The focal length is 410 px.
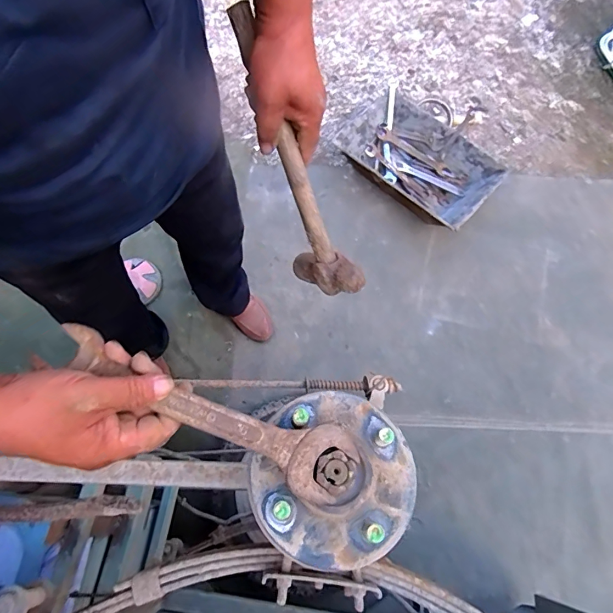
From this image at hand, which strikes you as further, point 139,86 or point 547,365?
point 547,365

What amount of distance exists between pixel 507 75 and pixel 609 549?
1550mm

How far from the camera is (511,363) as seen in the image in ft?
3.916

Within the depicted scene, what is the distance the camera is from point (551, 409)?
114.9cm

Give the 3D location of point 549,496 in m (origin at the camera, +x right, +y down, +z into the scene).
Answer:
(0.633, 0.498, 1.109)

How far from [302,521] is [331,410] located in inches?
3.57

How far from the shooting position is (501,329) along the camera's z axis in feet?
4.033

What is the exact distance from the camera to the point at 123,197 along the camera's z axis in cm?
40.1

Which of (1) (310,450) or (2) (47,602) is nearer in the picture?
(1) (310,450)

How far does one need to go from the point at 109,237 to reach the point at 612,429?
1.319 m

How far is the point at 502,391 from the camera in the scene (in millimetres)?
1161

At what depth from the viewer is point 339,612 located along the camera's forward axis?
88.9cm

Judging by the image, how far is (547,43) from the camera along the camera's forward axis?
1627 mm

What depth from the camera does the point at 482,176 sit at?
1.345m

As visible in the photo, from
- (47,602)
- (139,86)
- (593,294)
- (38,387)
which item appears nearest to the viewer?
(38,387)

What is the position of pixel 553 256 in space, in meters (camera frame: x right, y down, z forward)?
(0.760, -0.156, 1.306)

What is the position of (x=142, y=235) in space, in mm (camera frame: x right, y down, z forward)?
(-501, -216, 1231)

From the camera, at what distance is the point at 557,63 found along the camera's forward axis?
1.583 meters

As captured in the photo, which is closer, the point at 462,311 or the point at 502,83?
the point at 462,311

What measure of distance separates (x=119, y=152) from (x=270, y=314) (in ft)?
2.848

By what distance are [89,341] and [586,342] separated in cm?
132.3

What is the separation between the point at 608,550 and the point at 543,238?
860 millimetres

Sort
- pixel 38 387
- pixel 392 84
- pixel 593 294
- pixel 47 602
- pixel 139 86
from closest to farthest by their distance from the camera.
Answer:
1. pixel 38 387
2. pixel 139 86
3. pixel 47 602
4. pixel 593 294
5. pixel 392 84
